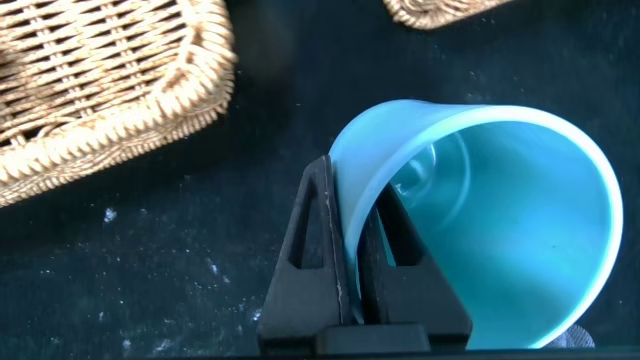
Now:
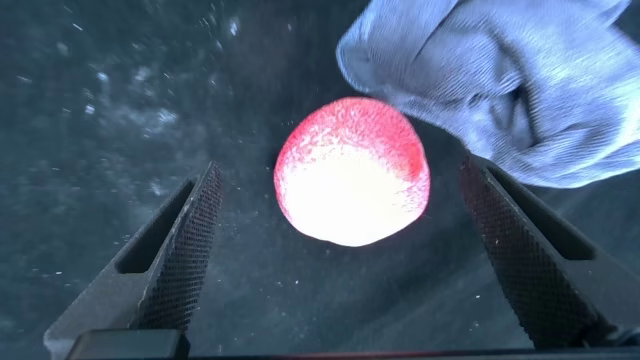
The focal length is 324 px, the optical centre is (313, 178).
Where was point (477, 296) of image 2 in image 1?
out of view
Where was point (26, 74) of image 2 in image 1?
[59, 345]
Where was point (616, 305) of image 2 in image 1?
on the gripper
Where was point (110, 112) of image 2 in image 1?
out of view
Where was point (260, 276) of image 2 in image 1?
out of view
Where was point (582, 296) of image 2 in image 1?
on the gripper
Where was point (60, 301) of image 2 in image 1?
out of view
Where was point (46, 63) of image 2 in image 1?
[81, 337]
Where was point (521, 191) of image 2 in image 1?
on the gripper
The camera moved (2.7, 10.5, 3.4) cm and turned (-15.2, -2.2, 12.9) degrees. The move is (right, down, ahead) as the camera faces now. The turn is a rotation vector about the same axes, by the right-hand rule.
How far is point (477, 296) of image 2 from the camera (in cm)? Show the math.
Match in image 1: out of view, so can't triangulate
Depth by eye ≈ 23.1 cm
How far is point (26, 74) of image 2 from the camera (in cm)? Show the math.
Match in image 1: (59, 345)
Lens distortion: small
Corrected for the turn = (59, 345) rotated by (15.2, 2.2, -12.9) degrees = (133, 288)
Parallax in y = 288 - 74 = 214 px
Pixels from centre = 288 - 178 = 110 px
Depth = (focal length · move down - pixels from centre · move ahead) / parallax = (324 · 10.5 - 110 · 3.4) / 214 = (3402 - 374) / 214 = 3028 / 214 = 14.1 cm
